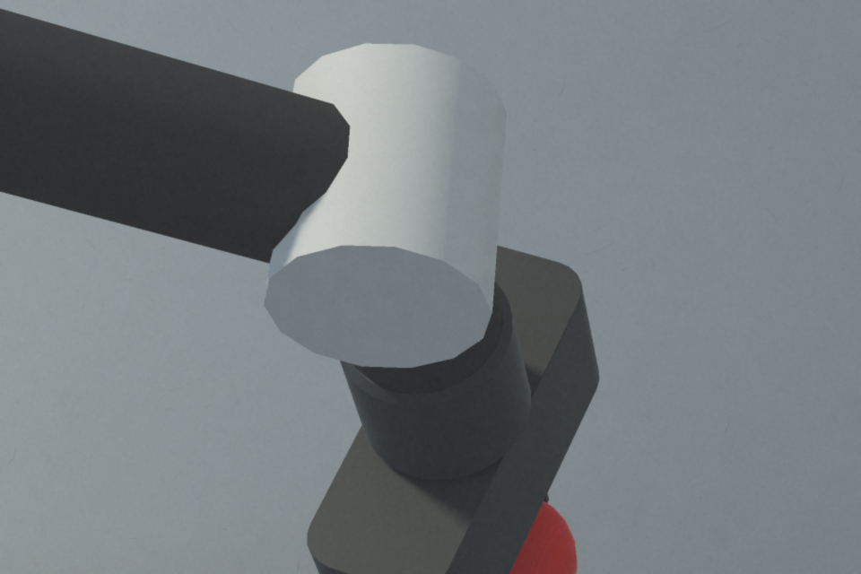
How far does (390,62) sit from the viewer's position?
841 mm

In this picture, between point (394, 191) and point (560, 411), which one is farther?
point (560, 411)

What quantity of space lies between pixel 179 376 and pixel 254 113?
0.47m

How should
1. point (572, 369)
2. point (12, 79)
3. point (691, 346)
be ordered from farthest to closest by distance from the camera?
point (691, 346), point (572, 369), point (12, 79)

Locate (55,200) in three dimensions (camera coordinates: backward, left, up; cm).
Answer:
(-81.4, 11.7, 2.7)

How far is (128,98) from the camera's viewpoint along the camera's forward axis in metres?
0.80

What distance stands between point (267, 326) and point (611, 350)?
17.0 centimetres

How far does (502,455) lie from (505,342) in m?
0.05

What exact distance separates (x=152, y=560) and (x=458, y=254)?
0.45 metres

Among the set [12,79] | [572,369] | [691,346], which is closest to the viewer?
[12,79]

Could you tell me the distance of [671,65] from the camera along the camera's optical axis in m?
1.36

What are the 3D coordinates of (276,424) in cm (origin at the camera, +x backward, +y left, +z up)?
(-125.5, 7.4, -6.6)

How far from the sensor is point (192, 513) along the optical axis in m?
1.23

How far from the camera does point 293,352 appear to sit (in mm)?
1277

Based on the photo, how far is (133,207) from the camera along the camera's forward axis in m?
0.81

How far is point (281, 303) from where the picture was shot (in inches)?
32.81

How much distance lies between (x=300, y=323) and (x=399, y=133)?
7.1cm

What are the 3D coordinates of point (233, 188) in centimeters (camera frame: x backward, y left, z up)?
(-81.2, 6.1, 3.1)

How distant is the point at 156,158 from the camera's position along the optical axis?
0.80 metres

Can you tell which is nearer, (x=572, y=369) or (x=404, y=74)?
(x=404, y=74)

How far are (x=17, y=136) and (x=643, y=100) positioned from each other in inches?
23.91

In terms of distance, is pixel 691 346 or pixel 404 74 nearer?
pixel 404 74

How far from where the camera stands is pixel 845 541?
3.953ft
